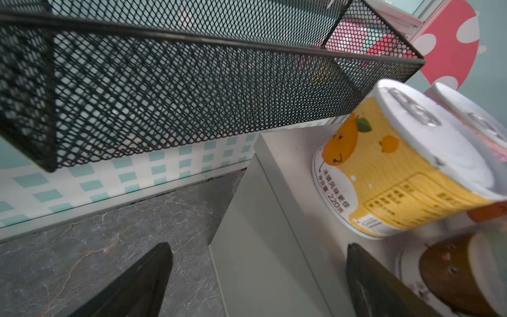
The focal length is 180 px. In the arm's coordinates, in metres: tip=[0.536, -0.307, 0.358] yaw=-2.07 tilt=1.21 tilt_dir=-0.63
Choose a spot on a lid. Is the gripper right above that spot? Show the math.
Lid: at (447, 144)
Spot straight below the gripper: (197, 303)
Offset right in the image ≈ 0.078 m
Offset up in the image ≈ 0.036 m
Image right, in the arm's axes = (cos(yaw), sin(yaw)) = (cos(-2.07), sin(-2.07)) = (-0.479, -0.878)
Image up, in the arm's axes = (-sin(yaw), cos(yaw)) = (0.878, -0.479)
Move = offset right · image right + offset up · image up = 0.078 · (-0.479, -0.878) + 0.036 · (0.878, -0.479) = (-0.006, -0.086) m
New position = tip + move = (0.536, -0.307) + (-0.006, -0.086) = (0.530, -0.393) m
Distance to move = √((-0.006)² + (-0.086)²) = 0.086 m
Lined up (within 0.02 m)? 0.086 ≥ 0.02, so no
